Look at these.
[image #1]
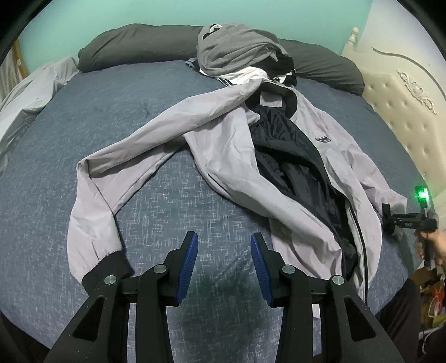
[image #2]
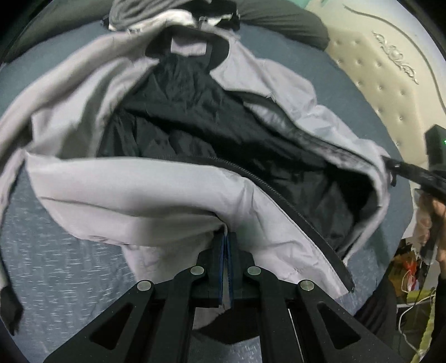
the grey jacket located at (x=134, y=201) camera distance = 117 millimeters.
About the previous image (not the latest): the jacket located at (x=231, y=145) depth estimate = 317 millimeters.
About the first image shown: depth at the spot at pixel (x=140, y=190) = 306 millimeters.
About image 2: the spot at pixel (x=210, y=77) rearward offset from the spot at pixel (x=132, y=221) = 133 millimeters.
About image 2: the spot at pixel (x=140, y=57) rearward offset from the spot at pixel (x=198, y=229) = 101 millimeters.
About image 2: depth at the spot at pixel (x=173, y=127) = 203 millimeters.
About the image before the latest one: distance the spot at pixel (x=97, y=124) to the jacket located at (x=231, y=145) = 412 millimeters.
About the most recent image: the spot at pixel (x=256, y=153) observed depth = 212 millimeters.
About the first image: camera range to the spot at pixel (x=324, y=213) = 260 millimeters.
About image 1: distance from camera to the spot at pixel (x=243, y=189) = 269 millimeters.
